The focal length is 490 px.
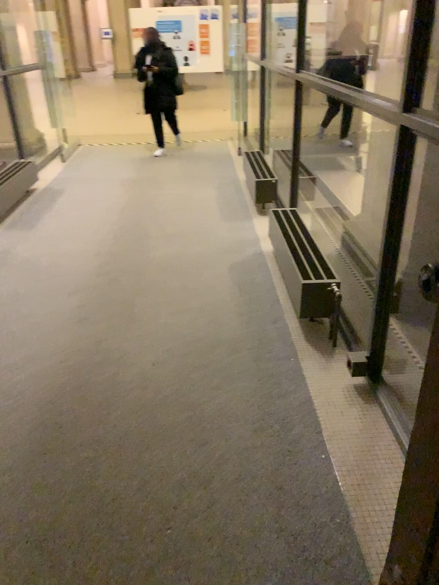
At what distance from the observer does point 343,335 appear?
2502 millimetres

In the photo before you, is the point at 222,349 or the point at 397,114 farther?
the point at 222,349

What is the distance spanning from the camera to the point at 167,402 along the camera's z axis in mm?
2109

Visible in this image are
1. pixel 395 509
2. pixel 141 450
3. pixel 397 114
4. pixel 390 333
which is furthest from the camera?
pixel 390 333

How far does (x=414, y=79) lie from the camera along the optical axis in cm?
159

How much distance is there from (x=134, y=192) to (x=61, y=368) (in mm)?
2914

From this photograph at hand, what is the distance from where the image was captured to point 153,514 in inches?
63.5

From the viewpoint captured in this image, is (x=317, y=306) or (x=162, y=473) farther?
(x=317, y=306)

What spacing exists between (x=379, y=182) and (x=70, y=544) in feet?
7.74

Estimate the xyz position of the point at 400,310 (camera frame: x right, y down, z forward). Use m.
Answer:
(0.83, 0.11, 2.21)

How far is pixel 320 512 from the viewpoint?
160cm

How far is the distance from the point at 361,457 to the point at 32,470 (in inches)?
48.0

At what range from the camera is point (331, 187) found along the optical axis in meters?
4.61

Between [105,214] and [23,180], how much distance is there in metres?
1.16

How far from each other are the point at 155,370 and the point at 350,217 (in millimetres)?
1947

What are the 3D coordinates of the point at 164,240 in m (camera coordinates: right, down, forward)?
(-0.42, -0.36, 3.80)

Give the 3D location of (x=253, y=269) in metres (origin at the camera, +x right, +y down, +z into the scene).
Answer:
(0.24, -0.11, 3.26)

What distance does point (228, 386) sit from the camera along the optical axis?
7.19 ft

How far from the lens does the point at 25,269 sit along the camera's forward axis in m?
3.41

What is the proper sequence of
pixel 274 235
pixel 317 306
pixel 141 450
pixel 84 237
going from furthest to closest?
pixel 84 237, pixel 274 235, pixel 317 306, pixel 141 450

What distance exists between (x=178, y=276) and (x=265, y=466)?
1671mm

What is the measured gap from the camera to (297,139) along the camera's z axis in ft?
11.9

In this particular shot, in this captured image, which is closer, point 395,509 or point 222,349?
point 395,509
